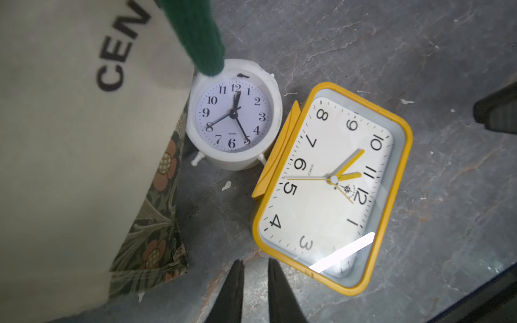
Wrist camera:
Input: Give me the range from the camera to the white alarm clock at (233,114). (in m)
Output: 0.160 m
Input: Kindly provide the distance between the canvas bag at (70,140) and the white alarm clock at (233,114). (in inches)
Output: 4.4 in
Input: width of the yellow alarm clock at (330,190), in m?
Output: 0.098 m
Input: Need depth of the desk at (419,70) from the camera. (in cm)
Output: 21.5 cm
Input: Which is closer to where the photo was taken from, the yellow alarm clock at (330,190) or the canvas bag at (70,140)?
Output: The canvas bag
